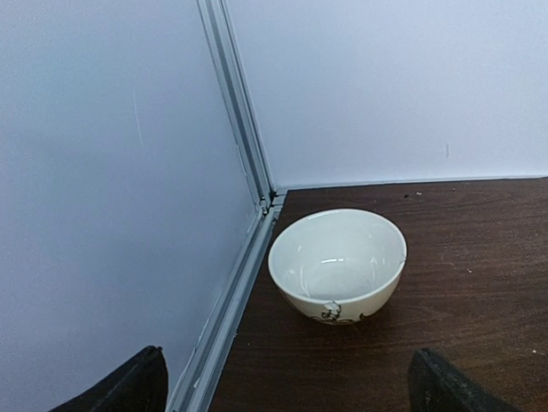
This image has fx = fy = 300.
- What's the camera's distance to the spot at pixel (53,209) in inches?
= 6.4
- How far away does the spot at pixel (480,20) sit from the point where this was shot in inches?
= 11.5
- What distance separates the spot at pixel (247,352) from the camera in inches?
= 9.7
